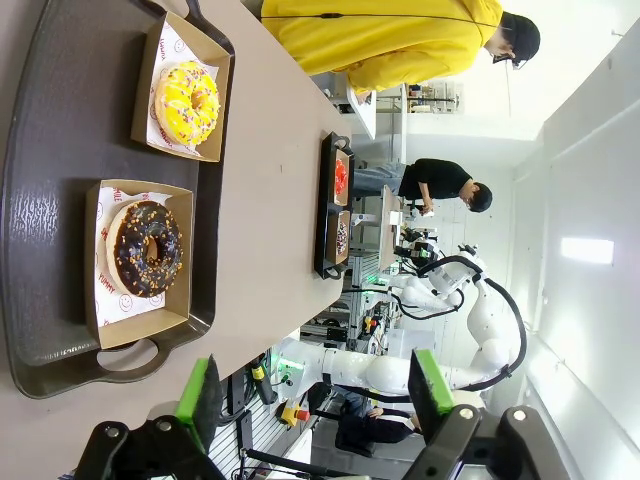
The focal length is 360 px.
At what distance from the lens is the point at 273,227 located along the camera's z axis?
0.67 meters

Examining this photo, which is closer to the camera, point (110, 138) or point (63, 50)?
point (63, 50)

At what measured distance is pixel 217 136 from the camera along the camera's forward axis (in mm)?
414

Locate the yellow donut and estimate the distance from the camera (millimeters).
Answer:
[187, 90], 335 millimeters

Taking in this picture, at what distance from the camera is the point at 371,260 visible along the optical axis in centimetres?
291.0

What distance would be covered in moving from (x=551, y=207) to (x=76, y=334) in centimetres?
405.5

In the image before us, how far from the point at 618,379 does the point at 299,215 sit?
2.44 metres

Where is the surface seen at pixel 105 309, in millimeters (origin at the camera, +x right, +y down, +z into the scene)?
(-202, 61, 297)

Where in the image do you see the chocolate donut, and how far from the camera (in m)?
(146,250), 0.311 m

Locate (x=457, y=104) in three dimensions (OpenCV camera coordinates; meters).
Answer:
(1.875, -1.902, 4.416)

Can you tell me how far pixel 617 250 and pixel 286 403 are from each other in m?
2.46

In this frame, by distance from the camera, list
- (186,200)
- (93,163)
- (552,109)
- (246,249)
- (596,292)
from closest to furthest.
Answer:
1. (93,163)
2. (186,200)
3. (246,249)
4. (596,292)
5. (552,109)

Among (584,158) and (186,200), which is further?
(584,158)

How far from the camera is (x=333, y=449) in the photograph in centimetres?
366.5

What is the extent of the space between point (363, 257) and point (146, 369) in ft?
8.10

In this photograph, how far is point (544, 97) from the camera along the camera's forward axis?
3619 mm

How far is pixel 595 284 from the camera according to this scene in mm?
2274

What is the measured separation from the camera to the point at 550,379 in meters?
2.80

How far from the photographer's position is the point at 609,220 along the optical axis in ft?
6.92
